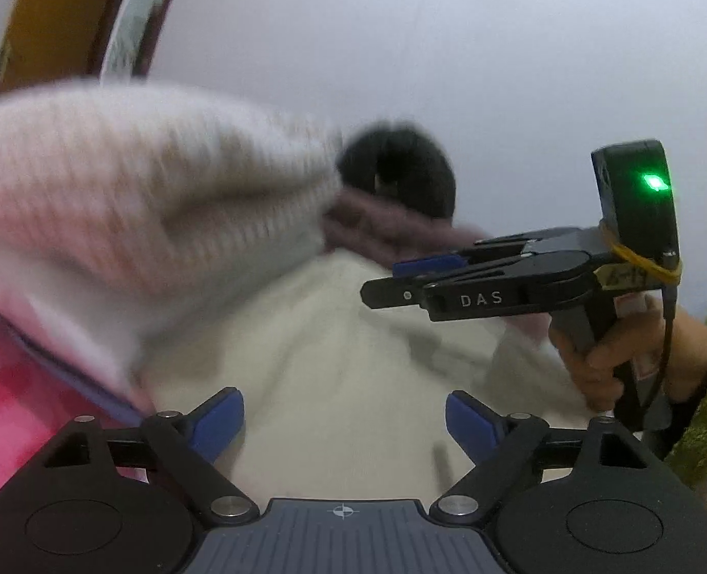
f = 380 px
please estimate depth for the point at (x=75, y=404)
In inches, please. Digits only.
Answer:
8.5
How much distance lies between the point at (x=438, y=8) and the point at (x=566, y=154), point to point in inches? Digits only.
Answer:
24.0
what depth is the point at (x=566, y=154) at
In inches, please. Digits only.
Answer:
36.2
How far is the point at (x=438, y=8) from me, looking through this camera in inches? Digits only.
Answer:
38.2
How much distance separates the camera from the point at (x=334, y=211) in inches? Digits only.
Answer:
18.2
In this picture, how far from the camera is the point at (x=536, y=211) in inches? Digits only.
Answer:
38.8
